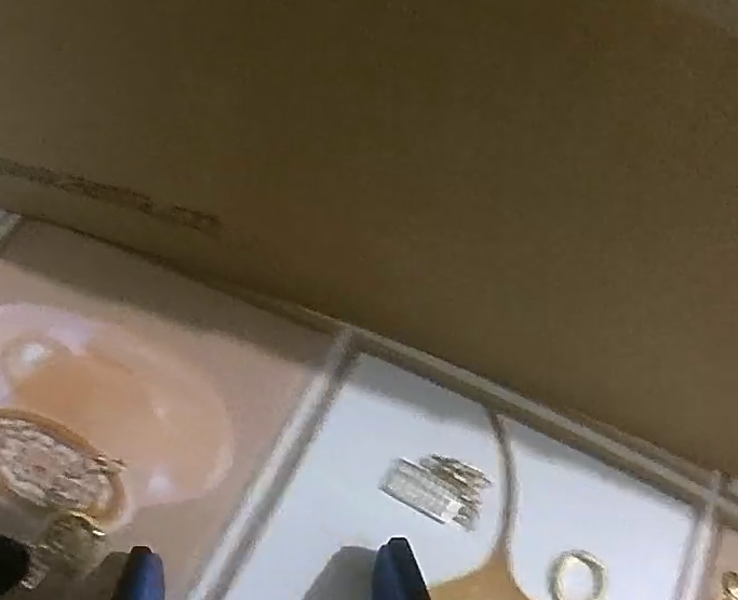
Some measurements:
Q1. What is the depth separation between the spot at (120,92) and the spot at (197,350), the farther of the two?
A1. 0.034 m.

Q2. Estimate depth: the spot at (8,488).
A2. 0.123 m.

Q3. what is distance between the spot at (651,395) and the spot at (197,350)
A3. 0.101 m.

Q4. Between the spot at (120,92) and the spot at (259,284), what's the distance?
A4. 0.058 m.

